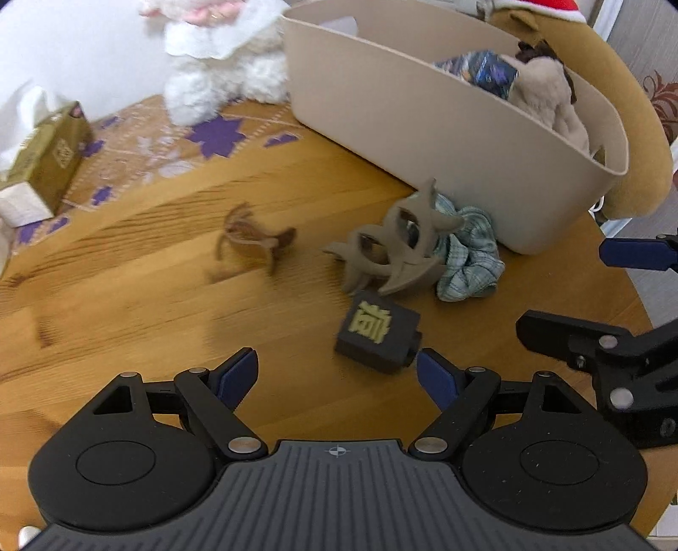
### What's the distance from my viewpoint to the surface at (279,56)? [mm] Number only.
264

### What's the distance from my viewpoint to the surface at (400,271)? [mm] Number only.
180

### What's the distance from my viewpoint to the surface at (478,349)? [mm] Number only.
197

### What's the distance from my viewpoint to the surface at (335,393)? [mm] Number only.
181

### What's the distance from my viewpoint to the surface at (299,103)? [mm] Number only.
256

